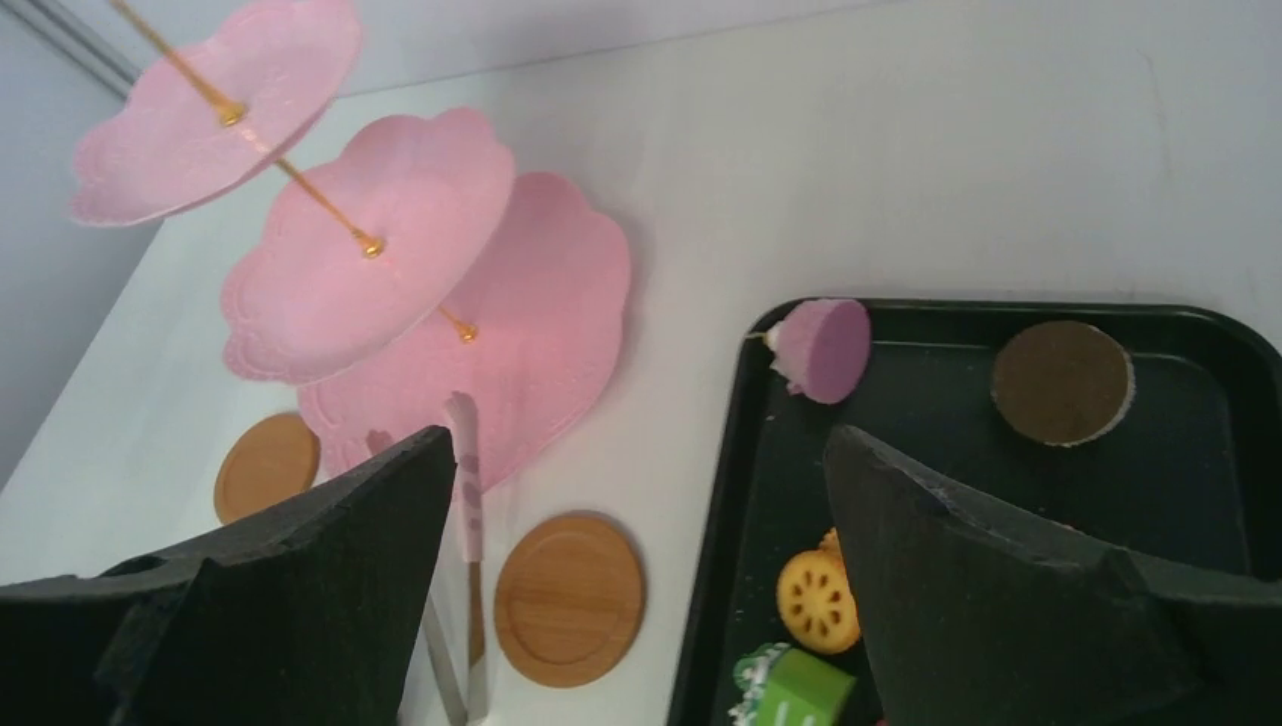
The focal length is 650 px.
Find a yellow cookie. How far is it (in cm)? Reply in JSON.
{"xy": [818, 601], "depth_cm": 30.0}
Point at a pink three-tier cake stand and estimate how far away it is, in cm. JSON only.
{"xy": [430, 279], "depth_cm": 34.7}
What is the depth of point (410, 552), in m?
0.120
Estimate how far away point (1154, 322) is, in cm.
30.9
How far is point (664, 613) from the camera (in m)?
0.339
